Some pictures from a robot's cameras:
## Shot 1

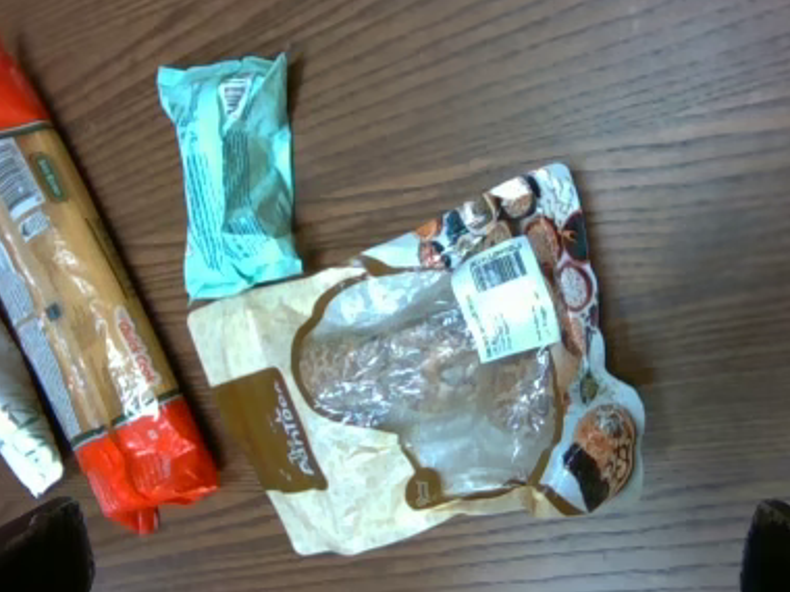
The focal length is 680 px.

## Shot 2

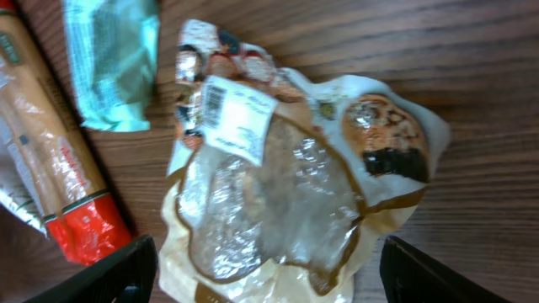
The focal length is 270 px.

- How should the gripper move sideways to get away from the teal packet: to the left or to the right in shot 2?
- right
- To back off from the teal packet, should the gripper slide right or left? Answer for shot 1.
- right
